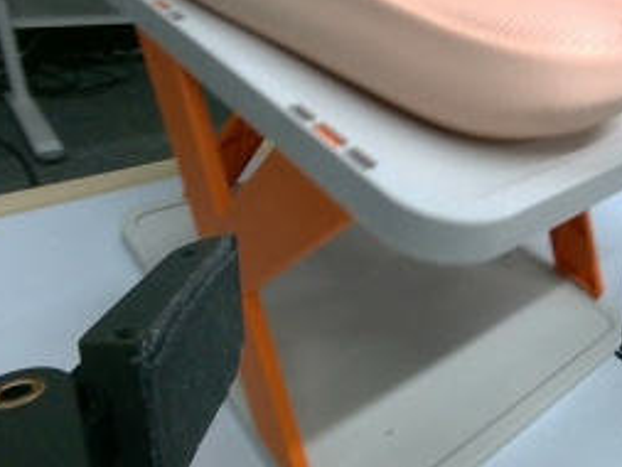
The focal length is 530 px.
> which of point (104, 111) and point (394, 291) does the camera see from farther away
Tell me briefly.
Point (104, 111) is the farther one.
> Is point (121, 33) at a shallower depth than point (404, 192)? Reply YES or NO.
NO.
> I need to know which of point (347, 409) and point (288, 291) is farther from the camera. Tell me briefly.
Point (288, 291), it's more distant.
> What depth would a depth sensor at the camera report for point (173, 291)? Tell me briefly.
Roughly 8 cm from the viewpoint.
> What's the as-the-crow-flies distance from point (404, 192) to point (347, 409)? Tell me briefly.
Best guess: 17 cm.
